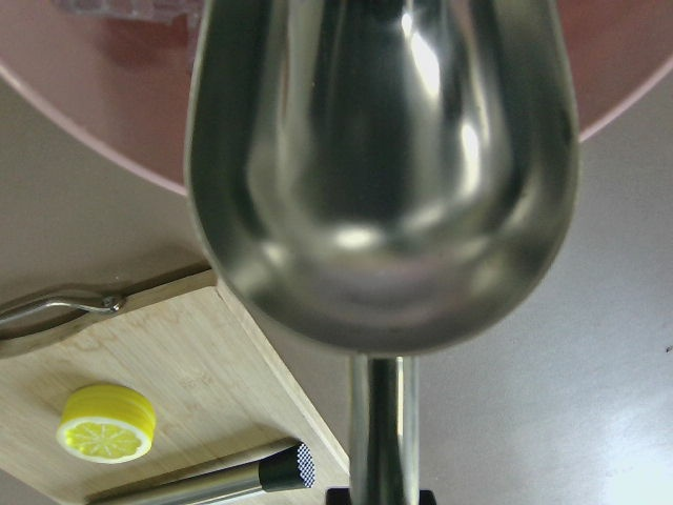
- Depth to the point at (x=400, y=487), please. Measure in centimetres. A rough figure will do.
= 11
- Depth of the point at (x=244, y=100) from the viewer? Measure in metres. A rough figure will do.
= 0.12
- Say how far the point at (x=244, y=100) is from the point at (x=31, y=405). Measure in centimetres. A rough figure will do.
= 31
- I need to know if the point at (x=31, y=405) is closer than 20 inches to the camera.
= Yes
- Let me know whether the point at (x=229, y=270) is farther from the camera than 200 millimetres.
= No
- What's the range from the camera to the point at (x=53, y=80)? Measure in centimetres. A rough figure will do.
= 13
